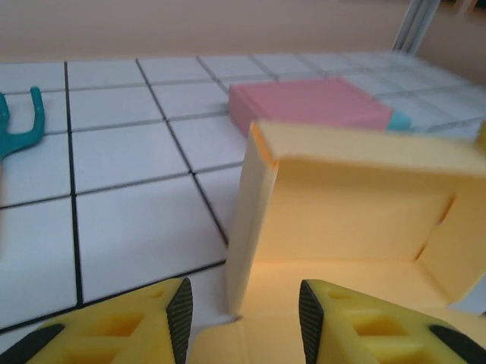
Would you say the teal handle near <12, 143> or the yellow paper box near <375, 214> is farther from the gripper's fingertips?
The teal handle.
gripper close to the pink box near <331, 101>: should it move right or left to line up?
Right.
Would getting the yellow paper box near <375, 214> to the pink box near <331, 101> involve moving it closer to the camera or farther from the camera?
Farther.
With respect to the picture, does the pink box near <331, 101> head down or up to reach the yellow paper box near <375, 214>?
Down.
